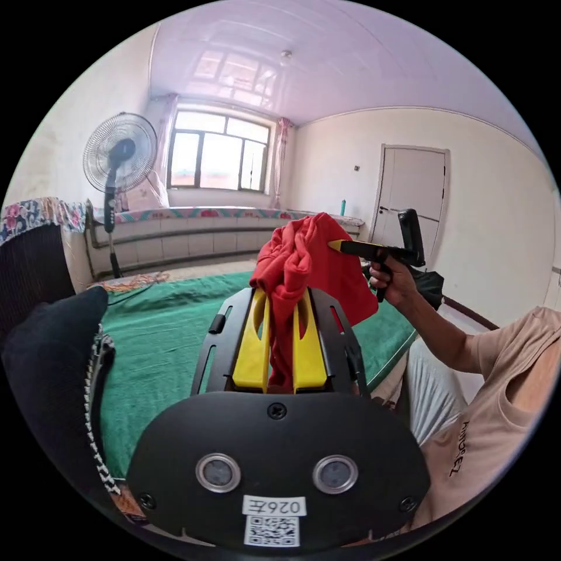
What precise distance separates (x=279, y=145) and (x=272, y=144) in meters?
0.24

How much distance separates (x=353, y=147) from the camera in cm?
273.8

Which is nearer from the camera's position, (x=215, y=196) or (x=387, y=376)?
(x=387, y=376)

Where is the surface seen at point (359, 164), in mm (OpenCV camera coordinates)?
(1682, -2681, 2816)

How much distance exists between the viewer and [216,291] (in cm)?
89.1

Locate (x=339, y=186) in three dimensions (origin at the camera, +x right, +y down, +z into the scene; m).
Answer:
(1.337, -2.379, 3.392)

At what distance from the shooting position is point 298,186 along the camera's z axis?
432.1 cm

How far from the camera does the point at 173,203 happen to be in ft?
10.38

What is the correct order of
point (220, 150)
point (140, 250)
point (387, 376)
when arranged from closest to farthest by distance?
1. point (387, 376)
2. point (140, 250)
3. point (220, 150)

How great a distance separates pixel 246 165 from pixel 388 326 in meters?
5.01

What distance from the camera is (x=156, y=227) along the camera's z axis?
4.413ft

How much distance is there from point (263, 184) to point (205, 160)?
1.86 m

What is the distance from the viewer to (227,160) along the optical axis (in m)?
3.51

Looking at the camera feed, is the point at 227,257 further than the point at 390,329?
Yes

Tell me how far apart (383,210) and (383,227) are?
1.149 ft

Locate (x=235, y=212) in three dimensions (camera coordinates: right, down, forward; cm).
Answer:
(-55.1, -85.8, 175.3)

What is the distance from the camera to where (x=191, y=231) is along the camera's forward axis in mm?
1575

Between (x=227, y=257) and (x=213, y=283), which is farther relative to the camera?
(x=227, y=257)

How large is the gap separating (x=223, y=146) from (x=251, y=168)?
1017mm

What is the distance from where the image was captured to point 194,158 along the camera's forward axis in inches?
119.77

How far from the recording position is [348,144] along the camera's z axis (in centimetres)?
279.5

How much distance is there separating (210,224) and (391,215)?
126.31 inches

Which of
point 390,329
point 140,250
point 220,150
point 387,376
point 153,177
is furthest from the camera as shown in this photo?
point 220,150
